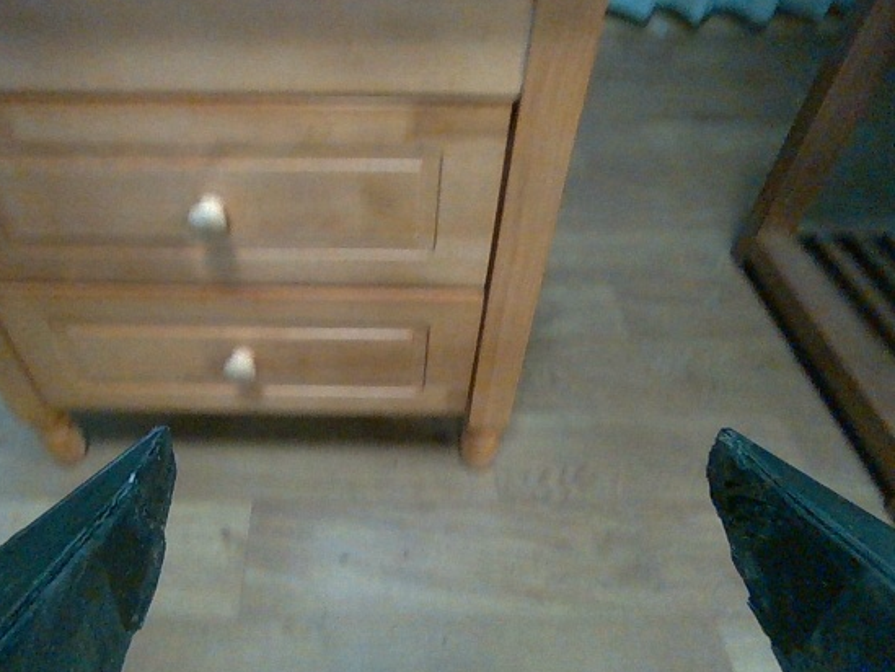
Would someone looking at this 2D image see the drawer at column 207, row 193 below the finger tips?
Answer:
No
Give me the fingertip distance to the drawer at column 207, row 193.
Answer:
About 0.348 m
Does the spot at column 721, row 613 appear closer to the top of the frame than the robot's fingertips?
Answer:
No
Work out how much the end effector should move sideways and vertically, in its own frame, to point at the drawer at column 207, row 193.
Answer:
Left: 0.116 m, down: 0.081 m
